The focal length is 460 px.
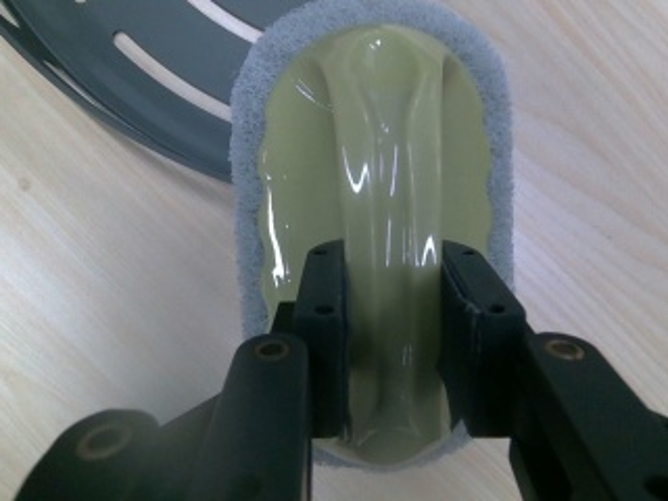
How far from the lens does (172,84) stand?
9.01 inches

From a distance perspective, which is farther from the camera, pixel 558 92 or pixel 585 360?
pixel 558 92

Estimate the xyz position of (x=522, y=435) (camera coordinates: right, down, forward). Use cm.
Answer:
(3.1, 3.1, 7.4)

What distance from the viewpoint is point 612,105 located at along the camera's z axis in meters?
0.228

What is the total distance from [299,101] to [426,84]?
0.112 ft

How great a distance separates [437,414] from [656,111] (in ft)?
0.731

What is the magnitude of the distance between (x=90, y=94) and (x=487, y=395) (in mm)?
228

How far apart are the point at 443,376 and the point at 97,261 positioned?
0.675 feet

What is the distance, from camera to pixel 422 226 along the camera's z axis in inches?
3.66

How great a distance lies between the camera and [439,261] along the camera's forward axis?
9.4 cm

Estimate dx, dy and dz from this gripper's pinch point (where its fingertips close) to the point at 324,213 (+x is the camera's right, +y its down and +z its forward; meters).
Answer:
(-0.015, -0.016, 0.005)

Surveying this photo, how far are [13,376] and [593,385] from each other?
27.7 cm

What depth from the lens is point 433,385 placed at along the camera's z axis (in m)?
0.095

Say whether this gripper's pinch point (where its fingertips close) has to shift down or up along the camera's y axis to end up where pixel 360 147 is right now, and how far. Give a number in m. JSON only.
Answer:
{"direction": "up", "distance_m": 0.028}

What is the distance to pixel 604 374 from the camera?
64 millimetres

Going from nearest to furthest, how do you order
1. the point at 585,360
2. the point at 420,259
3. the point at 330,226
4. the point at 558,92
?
the point at 585,360, the point at 420,259, the point at 330,226, the point at 558,92

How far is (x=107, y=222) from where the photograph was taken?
0.236 meters

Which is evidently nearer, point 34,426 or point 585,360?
point 585,360

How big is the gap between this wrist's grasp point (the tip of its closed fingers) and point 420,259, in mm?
20

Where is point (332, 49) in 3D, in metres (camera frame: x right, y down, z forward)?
(0.000, -0.044, 0.099)

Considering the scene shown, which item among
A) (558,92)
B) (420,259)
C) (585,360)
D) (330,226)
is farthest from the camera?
(558,92)

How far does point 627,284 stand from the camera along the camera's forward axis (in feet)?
0.775

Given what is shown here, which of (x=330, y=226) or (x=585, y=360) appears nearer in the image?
(x=585, y=360)

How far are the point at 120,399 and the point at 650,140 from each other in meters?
0.310

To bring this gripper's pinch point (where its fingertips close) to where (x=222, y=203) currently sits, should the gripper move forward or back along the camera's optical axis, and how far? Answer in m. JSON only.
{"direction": "forward", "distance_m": 0.122}

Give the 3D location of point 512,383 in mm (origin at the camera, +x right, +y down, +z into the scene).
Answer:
(31, 23, 77)

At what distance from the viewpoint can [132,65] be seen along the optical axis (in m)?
0.228
